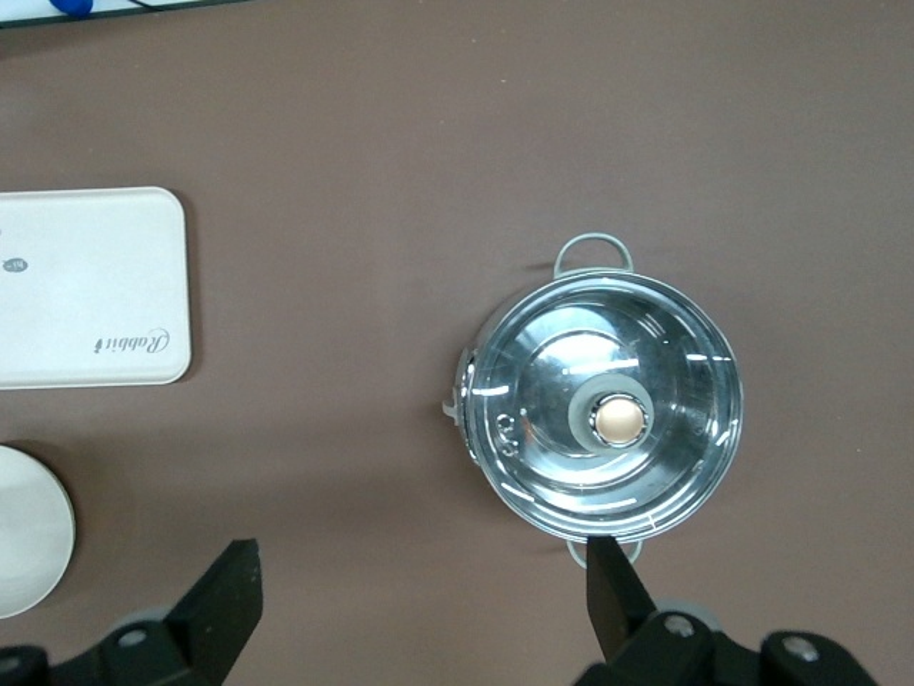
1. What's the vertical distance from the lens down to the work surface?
about 616 mm
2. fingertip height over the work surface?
about 455 mm
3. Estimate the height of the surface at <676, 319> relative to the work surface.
about 114 mm
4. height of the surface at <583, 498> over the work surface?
about 89 mm
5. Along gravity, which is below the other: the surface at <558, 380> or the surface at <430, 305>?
the surface at <430, 305>
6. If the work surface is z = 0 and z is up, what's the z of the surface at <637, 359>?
about 30 mm
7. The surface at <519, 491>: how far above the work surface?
about 119 mm
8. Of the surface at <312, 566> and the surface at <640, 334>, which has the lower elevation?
the surface at <312, 566>
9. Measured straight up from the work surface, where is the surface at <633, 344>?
about 32 mm
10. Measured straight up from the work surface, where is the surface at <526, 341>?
about 43 mm
